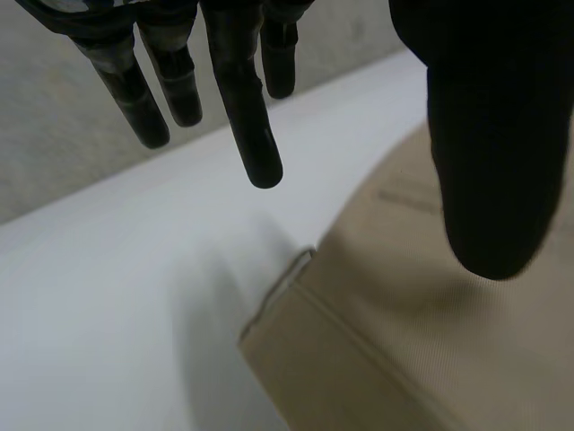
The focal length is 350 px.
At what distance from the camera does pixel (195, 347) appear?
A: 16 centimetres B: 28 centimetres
B
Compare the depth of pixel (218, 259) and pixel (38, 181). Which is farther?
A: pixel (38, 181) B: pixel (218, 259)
A
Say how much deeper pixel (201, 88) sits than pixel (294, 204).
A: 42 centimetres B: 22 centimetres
B
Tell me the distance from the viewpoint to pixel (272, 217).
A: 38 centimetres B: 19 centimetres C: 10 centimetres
A
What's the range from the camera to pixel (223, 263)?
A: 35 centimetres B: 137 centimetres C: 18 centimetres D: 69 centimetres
A
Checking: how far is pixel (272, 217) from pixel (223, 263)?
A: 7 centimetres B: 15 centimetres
A
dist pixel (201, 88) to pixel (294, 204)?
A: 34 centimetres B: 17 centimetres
A
